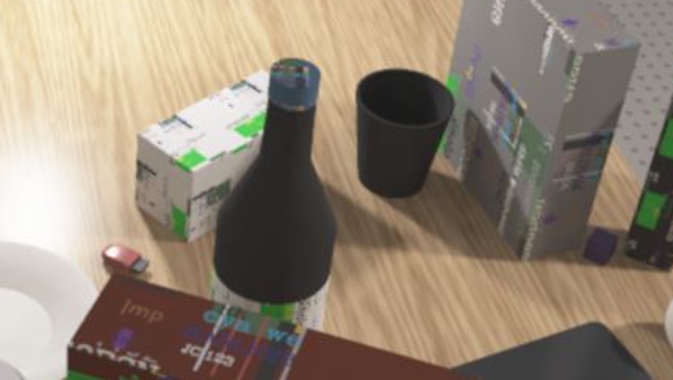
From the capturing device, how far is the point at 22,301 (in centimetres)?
107.7

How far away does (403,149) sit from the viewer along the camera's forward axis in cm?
118.0

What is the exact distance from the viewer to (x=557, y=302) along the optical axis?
1150 millimetres

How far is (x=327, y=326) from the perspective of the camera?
109.9 cm

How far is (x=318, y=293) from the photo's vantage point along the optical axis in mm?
910

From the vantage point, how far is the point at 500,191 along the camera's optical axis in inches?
47.01

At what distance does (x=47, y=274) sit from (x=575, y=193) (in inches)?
16.53

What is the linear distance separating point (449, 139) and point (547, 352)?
247 millimetres

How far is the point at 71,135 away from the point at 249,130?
181mm

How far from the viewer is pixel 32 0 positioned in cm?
139.4

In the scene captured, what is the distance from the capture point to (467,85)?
1.215 metres

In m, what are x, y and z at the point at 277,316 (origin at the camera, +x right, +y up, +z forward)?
(-0.037, -0.080, 0.903)

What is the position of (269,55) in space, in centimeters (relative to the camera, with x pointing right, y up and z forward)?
(-6.4, 12.9, 137.0)

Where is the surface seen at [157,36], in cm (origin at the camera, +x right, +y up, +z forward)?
(-17.1, 14.7, 137.2)

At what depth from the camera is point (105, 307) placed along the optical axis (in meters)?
0.665
